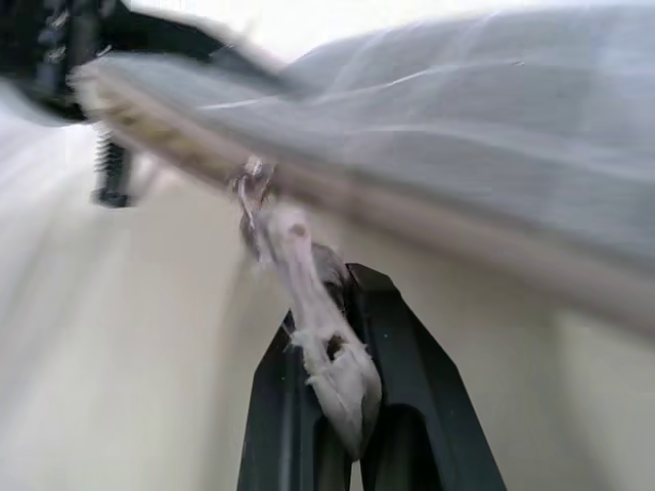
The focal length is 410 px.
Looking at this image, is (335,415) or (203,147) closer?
(335,415)

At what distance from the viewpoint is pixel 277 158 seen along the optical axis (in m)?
0.089

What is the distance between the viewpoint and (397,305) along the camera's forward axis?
2.85 inches

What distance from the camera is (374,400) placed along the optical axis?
0.062 metres

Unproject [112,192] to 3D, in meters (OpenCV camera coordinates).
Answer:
(-0.079, -0.020, 0.151)

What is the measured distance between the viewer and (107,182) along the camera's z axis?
14.9 centimetres

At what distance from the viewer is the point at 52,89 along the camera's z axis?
129mm

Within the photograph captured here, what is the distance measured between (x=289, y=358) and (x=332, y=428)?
12 millimetres

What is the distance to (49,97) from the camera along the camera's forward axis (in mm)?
130

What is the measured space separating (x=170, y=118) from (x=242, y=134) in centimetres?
1.9

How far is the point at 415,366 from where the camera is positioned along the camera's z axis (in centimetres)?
6.3

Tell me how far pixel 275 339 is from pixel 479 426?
1.31 inches

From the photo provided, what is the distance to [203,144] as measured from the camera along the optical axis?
93 millimetres

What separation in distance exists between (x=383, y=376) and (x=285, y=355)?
0.016 metres

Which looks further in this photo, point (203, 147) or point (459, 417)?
point (203, 147)

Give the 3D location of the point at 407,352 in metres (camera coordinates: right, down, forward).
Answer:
(0.014, 0.017, 0.065)

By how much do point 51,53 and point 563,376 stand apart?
172 mm

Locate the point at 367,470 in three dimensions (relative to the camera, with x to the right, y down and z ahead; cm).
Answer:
(0.7, 3.5, 6.2)

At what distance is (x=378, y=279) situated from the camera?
7.9 cm

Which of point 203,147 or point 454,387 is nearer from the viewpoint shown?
point 454,387
